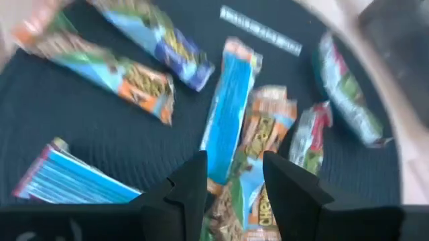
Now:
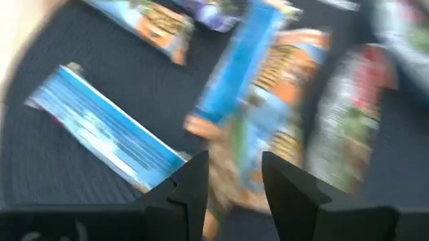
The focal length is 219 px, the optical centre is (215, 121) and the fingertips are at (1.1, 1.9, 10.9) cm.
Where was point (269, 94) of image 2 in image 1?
[256, 161]
